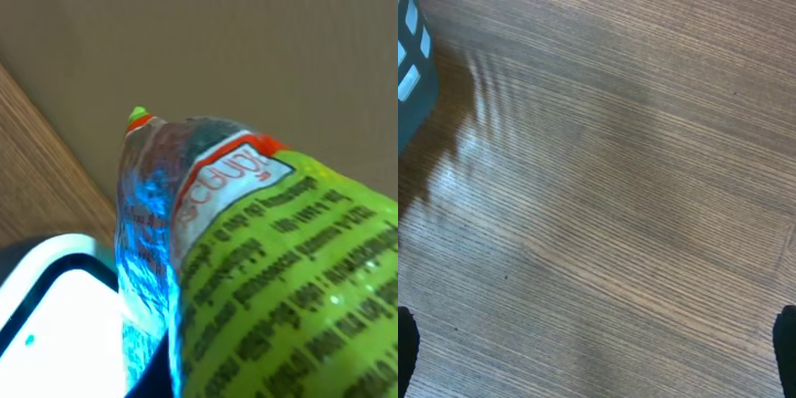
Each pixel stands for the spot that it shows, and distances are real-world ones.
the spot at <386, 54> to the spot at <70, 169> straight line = 205 millimeters
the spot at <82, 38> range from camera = 202 millimeters
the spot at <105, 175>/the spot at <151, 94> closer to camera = The spot at <151, 94>
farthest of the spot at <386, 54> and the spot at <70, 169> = The spot at <70, 169>
